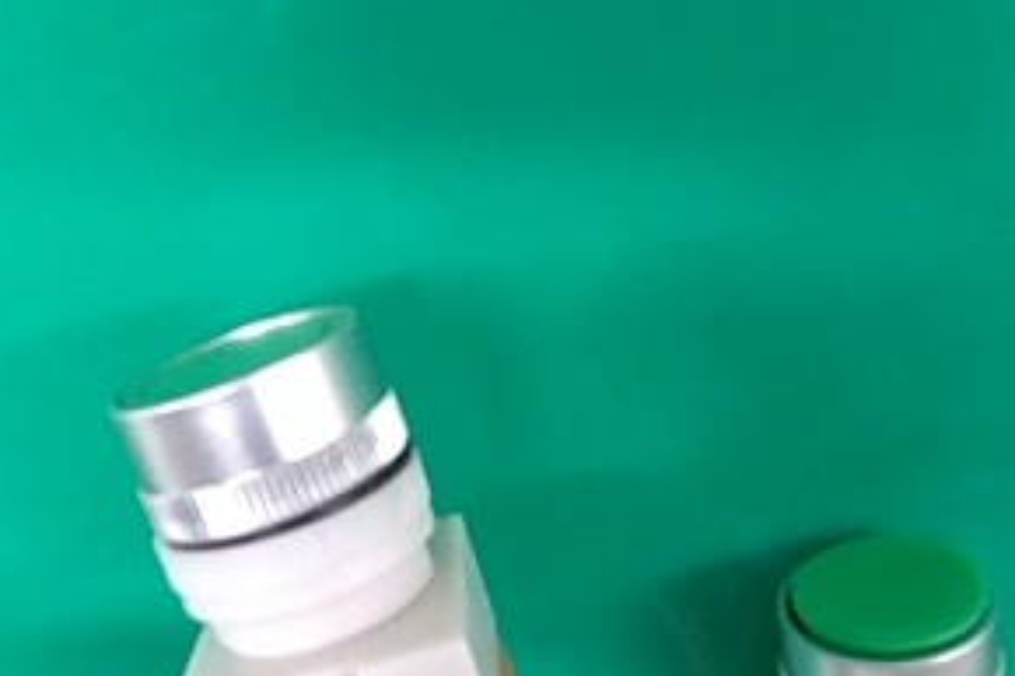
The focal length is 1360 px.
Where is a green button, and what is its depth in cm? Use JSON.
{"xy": [883, 600], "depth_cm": 16.9}
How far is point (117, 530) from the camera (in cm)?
17.7
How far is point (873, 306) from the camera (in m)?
0.168
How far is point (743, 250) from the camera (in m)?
0.164
